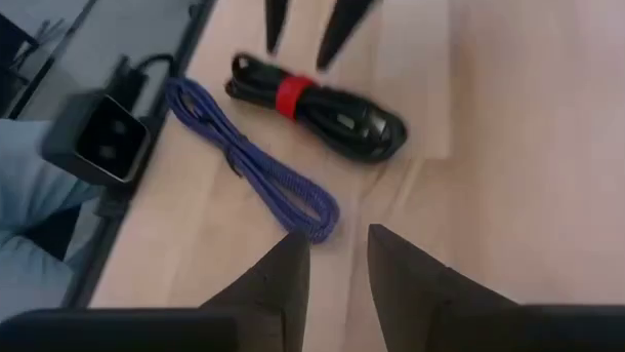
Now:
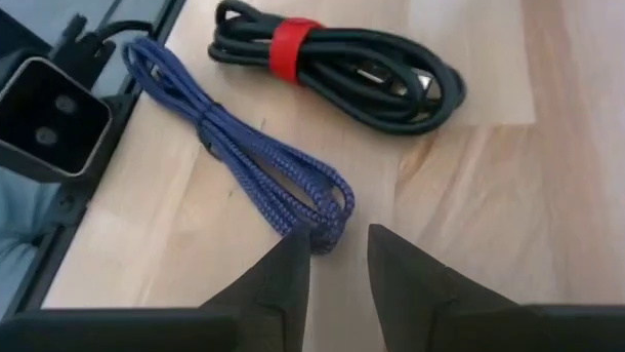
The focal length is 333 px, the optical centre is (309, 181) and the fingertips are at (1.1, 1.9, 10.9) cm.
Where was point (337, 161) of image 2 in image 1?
[322, 178]
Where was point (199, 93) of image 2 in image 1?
[230, 127]
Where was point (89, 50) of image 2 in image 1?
[130, 81]
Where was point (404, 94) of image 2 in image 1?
[367, 136]
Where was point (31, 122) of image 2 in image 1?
[96, 142]
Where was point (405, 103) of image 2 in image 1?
[367, 142]
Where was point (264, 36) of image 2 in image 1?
[272, 87]
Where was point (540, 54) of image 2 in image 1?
[457, 110]
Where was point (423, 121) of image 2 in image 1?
[379, 154]
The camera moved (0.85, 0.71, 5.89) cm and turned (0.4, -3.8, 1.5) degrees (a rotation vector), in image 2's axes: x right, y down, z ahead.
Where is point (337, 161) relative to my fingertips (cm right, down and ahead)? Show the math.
In image 1: (322, 178)
Lens distortion: small
Without the rotation = (322, 178) rotated by (-0.4, 3.8, -1.5) degrees = (344, 180)
Shift in y = 180 - 161 = 19 px
Pixels from centre = 180 - 181 = -1 px
Depth = (focal length * move down - pixels from centre * move ahead) / shift = (333 * 0.71 - (-1) * 5.89) / 19 = (236.43 - (-5.89)) / 19 = 242.32 / 19 = 12.8 cm
Right of the camera = (x - centre x) * depth / focal length = (337 - 309) * 12.8 / 333 = 1.1 cm
Down from the camera = (y - centre y) * depth / focal length = (161 - 181) * 12.8 / 333 = -0.8 cm
From the fingertips = (right, down, depth) - fingertips = (1.1, -0.8, 12.8) - (1.1, 1.9, 10.9) = (0.0, -2.7, 1.9) cm
Is that point where the fingertips would close? no
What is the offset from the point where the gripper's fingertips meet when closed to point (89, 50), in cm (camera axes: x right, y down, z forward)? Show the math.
In image 1: (130, 81)
Lens distortion: small
Without the rotation = (130, 81) rotated by (-0.4, 3.8, -1.5) degrees = (155, 91)
Shift in x = 155 - 89 = 66 px
Pixels from centre = 155 - 309 = -154 px
Depth = (focal length * move right - pixels from centre * move ahead) / shift = (333 * 0.85 - (-154) * 5.89) / 66 = (283.05 - (-907.06)) / 66 = 1190.11 / 66 = 18.0 cm
Right of the camera: about -12.0 cm
Down from the camera: about -7.2 cm
From the fingertips = (right, down, depth) - fingertips = (-12.0, -7.2, 18.0) - (1.1, 1.9, 10.9) = (-13.1, -9.1, 7.1) cm
Is that point where the fingertips would close? no
